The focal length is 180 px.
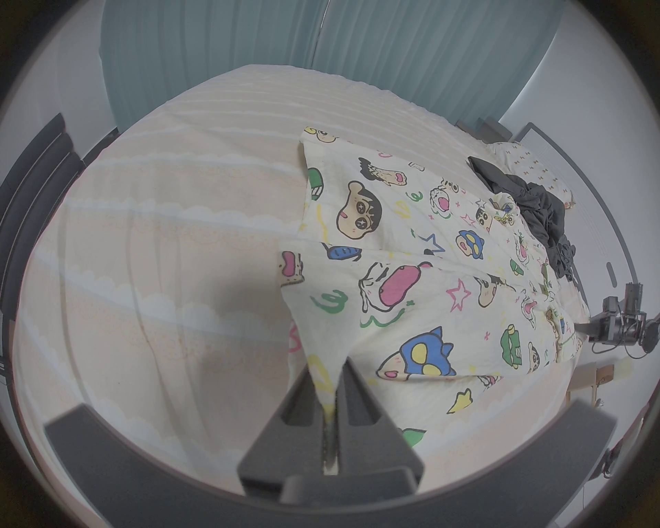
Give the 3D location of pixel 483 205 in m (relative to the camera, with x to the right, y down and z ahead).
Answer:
(0.269, -0.102, 0.239)

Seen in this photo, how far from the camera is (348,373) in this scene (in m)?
0.07

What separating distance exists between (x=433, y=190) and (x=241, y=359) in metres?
0.27

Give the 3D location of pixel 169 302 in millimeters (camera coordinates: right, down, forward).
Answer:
(-97, 23, 85)

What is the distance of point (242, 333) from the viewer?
0.298 feet

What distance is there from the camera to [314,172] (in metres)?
0.15

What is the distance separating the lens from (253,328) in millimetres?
94

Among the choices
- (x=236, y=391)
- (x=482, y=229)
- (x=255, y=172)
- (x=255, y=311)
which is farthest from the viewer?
(x=482, y=229)

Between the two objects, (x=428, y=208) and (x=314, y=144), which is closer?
(x=314, y=144)

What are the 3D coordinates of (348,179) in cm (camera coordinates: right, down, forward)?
(1.8, -7.3, 14.6)

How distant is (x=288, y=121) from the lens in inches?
9.04

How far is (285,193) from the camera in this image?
0.500 ft

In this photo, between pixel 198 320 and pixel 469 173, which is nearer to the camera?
pixel 198 320

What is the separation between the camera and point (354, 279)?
104 mm

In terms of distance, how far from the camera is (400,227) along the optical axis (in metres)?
0.14

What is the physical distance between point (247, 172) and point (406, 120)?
53.3 centimetres

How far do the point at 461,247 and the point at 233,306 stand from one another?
0.732ft

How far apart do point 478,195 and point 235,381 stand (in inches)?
18.60

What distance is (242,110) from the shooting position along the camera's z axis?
0.752 feet

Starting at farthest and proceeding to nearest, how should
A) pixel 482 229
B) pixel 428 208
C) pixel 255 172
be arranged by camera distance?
1. pixel 482 229
2. pixel 428 208
3. pixel 255 172

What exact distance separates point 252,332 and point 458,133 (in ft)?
4.00

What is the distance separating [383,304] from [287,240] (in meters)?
0.08
